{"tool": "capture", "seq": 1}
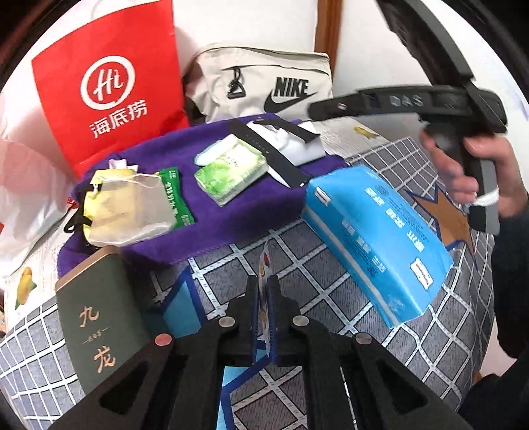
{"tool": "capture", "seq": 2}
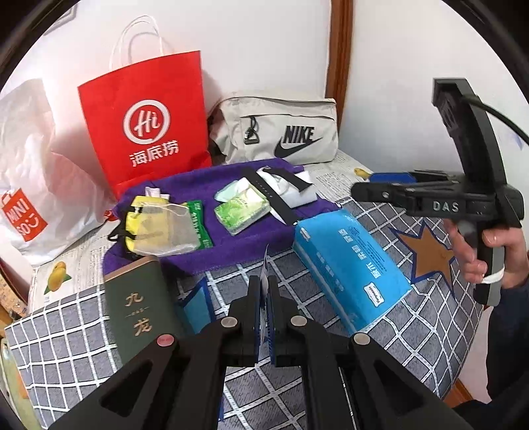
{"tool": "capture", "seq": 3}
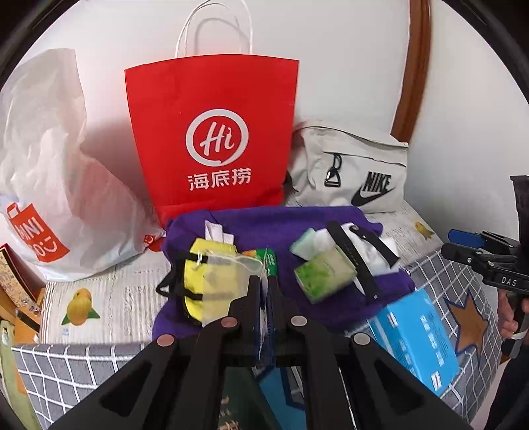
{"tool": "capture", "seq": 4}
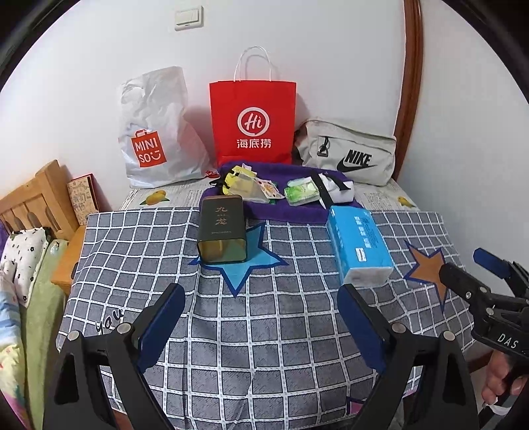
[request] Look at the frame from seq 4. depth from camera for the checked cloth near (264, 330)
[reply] 26.3 cm
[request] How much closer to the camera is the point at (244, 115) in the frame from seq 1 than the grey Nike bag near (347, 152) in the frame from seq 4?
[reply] 21.2 cm
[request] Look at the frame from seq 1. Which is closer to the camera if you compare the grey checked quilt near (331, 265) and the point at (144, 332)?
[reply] the point at (144, 332)
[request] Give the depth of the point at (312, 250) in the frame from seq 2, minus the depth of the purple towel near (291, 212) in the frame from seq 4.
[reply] -17.0 cm
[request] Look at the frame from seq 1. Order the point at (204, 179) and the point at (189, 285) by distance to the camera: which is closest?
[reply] the point at (189, 285)
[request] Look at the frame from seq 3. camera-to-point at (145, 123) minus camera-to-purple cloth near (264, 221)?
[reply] -14.0 cm
